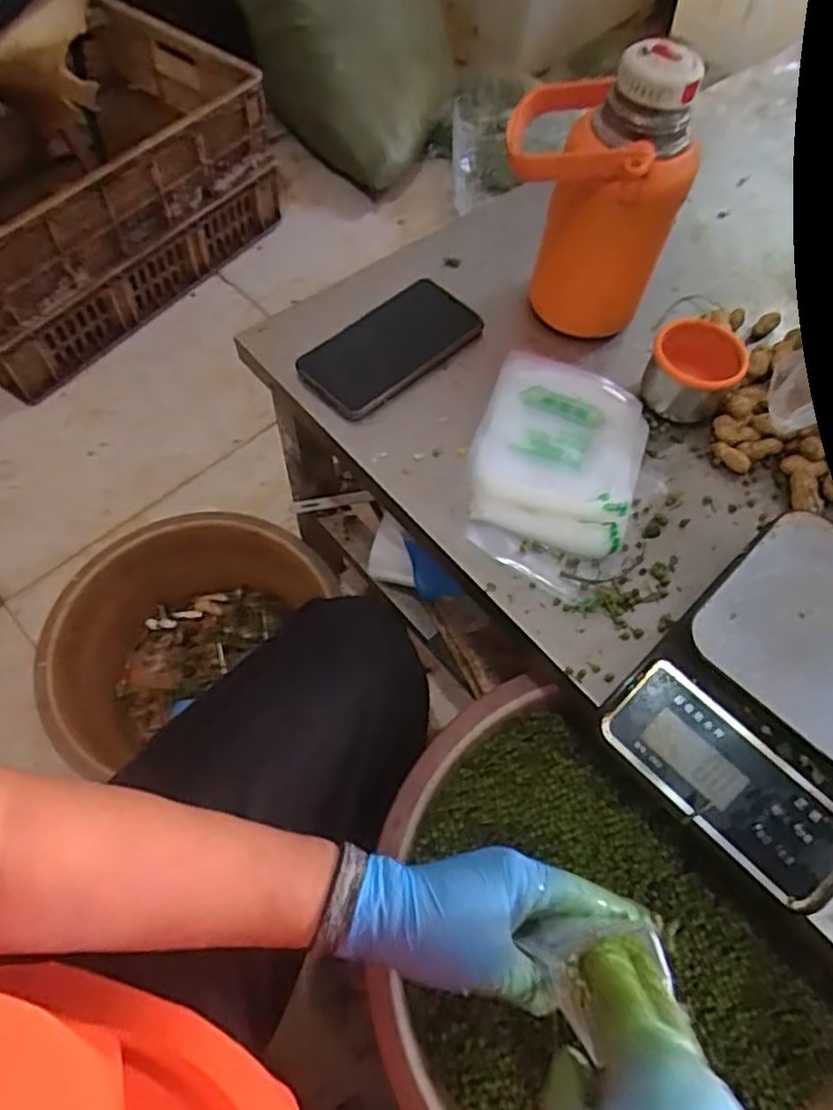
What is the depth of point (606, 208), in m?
0.481
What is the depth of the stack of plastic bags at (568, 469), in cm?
51.7
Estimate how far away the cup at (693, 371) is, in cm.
54.2
